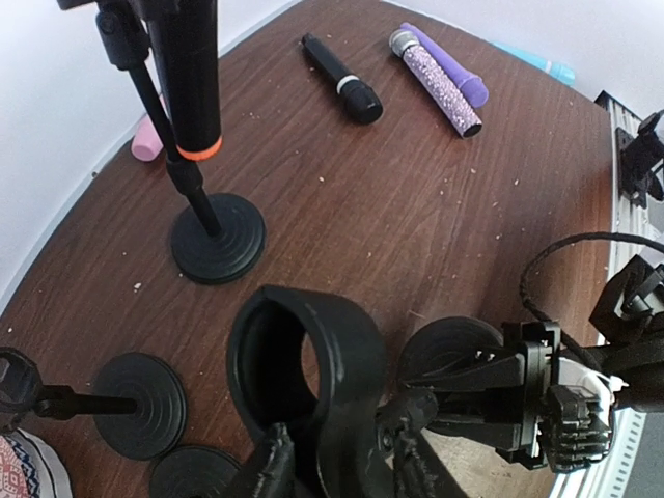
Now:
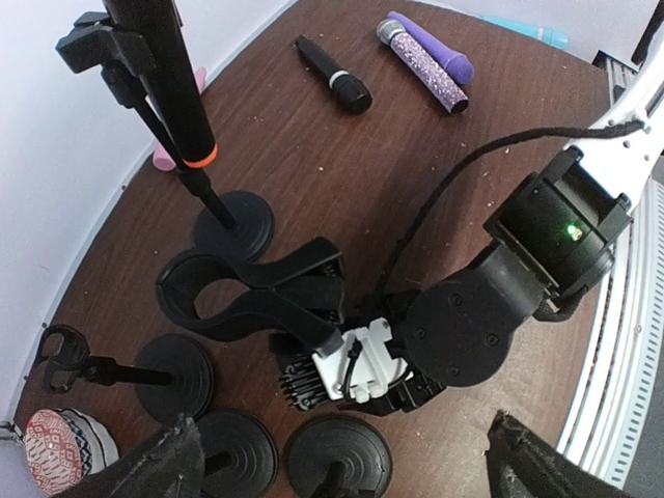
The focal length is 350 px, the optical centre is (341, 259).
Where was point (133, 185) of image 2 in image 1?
[105, 173]
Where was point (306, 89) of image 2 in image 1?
[309, 91]
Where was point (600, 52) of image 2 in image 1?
[603, 92]
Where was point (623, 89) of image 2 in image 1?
[623, 132]
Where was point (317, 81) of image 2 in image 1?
[322, 84]
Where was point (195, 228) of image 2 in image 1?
[173, 231]
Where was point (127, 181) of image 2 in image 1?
[99, 167]
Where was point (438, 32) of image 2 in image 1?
[449, 51]
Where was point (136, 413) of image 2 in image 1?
[92, 439]
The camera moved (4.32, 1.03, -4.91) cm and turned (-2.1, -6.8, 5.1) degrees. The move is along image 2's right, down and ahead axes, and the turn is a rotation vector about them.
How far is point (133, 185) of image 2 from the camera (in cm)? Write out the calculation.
In image 1: (105, 173)
Lens distortion: too large to triangulate
Depth ≈ 48.8 cm
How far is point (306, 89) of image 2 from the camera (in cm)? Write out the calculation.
In image 1: (309, 91)
Lens distortion: too large to triangulate
Depth ≈ 52.7 cm
